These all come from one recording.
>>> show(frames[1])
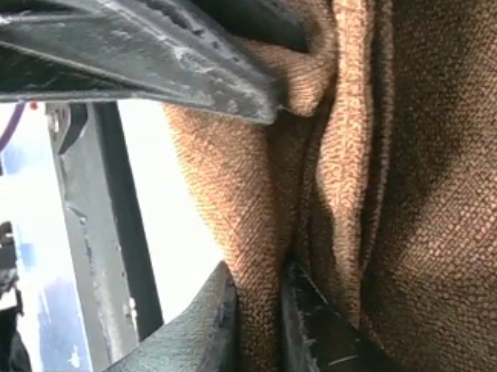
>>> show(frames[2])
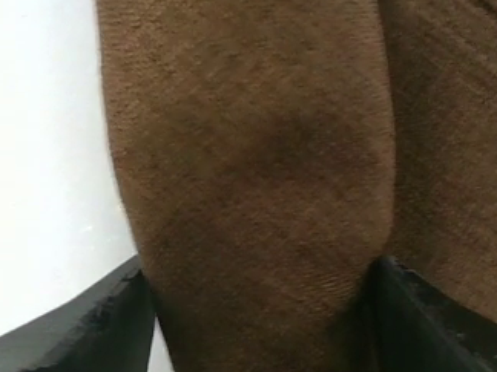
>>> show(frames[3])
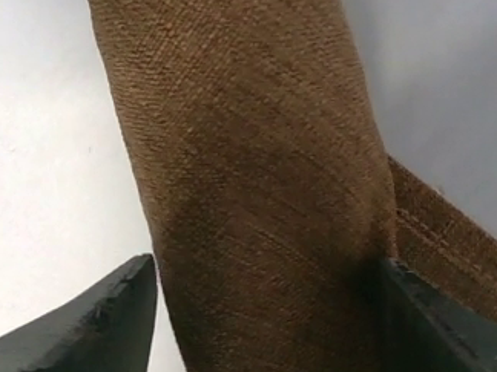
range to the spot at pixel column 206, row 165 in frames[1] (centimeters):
13.2
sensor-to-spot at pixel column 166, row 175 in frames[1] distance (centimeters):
24.6
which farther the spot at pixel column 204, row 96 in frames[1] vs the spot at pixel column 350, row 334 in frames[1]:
spot at pixel column 204, row 96 in frames[1]
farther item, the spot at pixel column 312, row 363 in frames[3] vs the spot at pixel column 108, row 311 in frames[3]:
spot at pixel column 312, row 363 in frames[3]
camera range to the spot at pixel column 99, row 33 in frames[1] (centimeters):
12.3
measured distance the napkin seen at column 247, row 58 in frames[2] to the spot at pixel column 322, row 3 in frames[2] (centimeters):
1.9
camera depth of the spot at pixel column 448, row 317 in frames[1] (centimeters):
11.4
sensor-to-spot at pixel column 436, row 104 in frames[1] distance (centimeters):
11.4
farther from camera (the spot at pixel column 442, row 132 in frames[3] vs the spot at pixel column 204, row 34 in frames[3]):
spot at pixel column 442, row 132 in frames[3]
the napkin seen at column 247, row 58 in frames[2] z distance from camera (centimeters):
12.3
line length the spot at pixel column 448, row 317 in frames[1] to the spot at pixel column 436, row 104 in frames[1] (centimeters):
4.1
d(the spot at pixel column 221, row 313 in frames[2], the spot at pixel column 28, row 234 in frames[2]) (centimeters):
6.7
